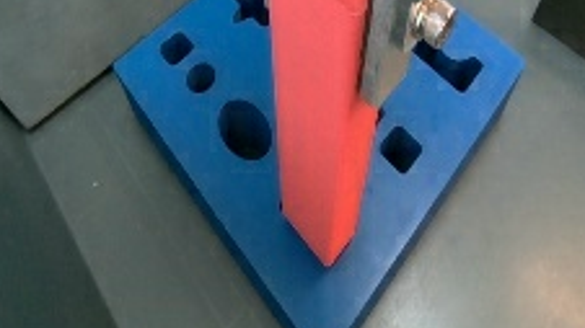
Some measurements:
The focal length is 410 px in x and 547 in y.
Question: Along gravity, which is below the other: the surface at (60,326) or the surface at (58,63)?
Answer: surface at (58,63)

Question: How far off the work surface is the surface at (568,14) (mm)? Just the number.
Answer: 23

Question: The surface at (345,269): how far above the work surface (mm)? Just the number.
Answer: 50

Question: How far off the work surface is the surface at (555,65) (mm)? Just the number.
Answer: 0

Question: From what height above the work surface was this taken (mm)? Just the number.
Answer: 290

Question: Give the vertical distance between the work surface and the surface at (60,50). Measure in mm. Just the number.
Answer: 28

